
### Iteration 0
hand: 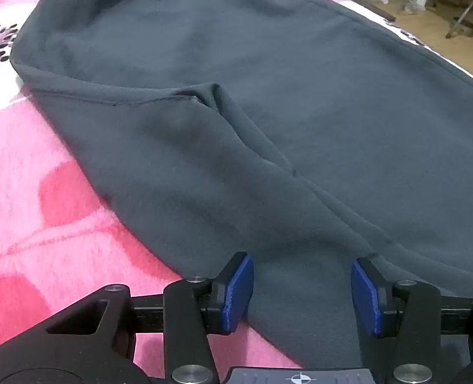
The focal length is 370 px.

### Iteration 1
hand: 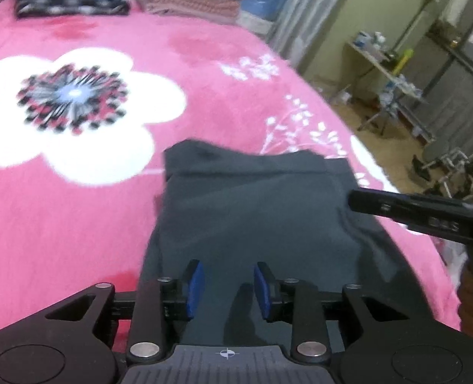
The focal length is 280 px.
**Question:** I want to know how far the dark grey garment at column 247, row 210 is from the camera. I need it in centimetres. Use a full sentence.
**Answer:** Along the camera's viewing axis, the dark grey garment at column 247, row 210 is 20.2cm out.

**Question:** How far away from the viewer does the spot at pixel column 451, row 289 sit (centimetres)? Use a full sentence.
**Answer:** The spot at pixel column 451, row 289 has a depth from the camera of 31.8cm.

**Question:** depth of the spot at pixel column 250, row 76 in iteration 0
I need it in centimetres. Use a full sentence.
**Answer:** Seen from the camera, the spot at pixel column 250, row 76 in iteration 0 lies at a depth of 24.6cm.

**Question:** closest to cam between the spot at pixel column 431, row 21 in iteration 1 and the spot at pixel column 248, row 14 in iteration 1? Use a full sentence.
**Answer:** Comparing the spot at pixel column 431, row 21 in iteration 1 with the spot at pixel column 248, row 14 in iteration 1, the nearer to the camera is the spot at pixel column 248, row 14 in iteration 1.

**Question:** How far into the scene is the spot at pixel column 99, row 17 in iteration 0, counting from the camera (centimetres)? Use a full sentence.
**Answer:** The distance from the camera to the spot at pixel column 99, row 17 in iteration 0 is 27.8cm.

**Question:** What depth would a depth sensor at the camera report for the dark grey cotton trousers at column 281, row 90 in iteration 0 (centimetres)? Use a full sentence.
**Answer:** From the look of it, the dark grey cotton trousers at column 281, row 90 in iteration 0 is 23.6cm from the camera.

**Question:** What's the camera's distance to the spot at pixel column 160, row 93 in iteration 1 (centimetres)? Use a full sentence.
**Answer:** The camera depth at the spot at pixel column 160, row 93 in iteration 1 is 31.5cm.

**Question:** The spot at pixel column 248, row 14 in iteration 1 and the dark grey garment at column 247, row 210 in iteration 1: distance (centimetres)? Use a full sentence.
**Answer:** Measured point to point, the spot at pixel column 248, row 14 in iteration 1 and the dark grey garment at column 247, row 210 in iteration 1 are 161.0cm apart.

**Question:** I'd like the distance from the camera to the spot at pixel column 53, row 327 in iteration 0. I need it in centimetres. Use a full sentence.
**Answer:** The camera is separated from the spot at pixel column 53, row 327 in iteration 0 by 8.1cm.

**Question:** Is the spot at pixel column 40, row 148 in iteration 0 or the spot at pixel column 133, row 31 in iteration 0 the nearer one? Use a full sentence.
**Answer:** In the comparison between the spot at pixel column 40, row 148 in iteration 0 and the spot at pixel column 133, row 31 in iteration 0, the closer to the camera is the spot at pixel column 40, row 148 in iteration 0.

